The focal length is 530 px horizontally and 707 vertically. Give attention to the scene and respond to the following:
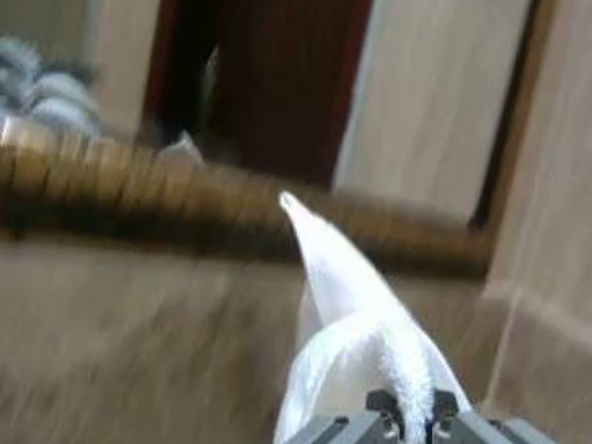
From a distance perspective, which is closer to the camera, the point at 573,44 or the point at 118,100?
the point at 573,44

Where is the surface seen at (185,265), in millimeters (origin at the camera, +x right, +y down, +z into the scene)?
(-65, 20, 335)

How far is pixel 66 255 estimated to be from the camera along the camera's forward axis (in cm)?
29.6

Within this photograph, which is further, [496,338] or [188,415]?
[496,338]

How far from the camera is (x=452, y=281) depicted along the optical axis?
512mm

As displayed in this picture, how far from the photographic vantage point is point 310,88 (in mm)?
1068

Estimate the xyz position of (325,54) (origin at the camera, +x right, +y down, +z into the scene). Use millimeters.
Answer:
(63, -246, 1047)

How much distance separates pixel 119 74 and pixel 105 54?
0.324 ft

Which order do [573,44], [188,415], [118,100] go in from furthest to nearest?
[118,100] > [573,44] > [188,415]

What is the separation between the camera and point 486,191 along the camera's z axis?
539mm

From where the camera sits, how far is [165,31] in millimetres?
1350

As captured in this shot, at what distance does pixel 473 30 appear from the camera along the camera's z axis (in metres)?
0.698

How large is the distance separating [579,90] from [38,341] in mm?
571

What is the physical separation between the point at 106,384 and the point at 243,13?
108.0cm

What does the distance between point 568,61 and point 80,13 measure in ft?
4.952

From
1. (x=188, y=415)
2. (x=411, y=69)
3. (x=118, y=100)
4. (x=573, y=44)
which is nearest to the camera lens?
(x=188, y=415)

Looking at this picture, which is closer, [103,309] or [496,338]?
[103,309]

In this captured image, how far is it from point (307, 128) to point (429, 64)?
0.366 m

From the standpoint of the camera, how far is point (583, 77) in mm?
580

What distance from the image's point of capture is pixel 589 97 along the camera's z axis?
57.3 centimetres

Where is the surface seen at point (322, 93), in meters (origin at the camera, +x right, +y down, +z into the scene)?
(0.056, -0.188, 1.043)

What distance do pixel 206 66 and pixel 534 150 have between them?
0.953m

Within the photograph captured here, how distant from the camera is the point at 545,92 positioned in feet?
1.918
